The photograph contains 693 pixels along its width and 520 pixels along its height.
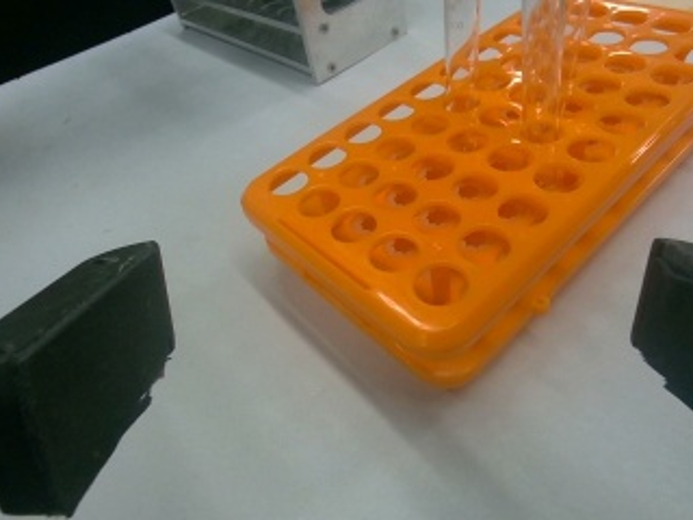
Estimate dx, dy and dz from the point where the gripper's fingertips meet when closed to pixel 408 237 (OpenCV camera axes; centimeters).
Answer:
(0.9, -1.5, 6.2)

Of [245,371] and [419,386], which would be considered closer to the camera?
[419,386]

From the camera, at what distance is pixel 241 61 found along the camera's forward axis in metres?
0.427

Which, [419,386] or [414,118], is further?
[414,118]

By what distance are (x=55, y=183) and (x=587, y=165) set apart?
13.62 inches

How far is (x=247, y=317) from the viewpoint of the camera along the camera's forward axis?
0.227m

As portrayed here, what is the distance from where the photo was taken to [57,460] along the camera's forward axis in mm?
63

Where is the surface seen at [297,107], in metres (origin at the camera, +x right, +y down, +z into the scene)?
(-0.036, -0.114, 0.354)

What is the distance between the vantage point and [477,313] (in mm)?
148

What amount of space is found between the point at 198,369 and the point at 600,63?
24.0 cm

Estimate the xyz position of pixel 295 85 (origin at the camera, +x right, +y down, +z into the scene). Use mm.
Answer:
(-40, -139, 377)

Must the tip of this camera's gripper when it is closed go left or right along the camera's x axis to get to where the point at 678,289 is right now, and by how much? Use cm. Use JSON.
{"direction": "right", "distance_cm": 4.0}

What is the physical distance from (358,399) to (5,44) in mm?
590

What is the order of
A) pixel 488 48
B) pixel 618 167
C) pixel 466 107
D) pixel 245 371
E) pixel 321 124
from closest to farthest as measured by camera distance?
pixel 618 167 → pixel 245 371 → pixel 466 107 → pixel 488 48 → pixel 321 124

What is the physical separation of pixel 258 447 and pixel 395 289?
84 mm

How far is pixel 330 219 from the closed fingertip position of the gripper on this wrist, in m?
0.081

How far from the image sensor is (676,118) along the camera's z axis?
0.189m

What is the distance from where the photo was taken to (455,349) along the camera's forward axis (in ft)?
0.485

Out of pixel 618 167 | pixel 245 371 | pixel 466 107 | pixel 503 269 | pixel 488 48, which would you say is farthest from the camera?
pixel 488 48

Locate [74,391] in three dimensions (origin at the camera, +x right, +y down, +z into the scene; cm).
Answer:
(-3.7, 1.8, 6.6)

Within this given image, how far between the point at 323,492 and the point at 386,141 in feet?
0.486

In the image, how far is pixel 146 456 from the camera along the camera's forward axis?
18.9cm

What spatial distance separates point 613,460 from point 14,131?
492 millimetres

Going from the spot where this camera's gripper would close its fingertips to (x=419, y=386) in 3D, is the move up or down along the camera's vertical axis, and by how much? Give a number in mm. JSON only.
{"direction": "down", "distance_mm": 44}

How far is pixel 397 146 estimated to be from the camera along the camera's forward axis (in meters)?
0.217

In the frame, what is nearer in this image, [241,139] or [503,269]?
[503,269]

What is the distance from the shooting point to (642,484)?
0.486ft
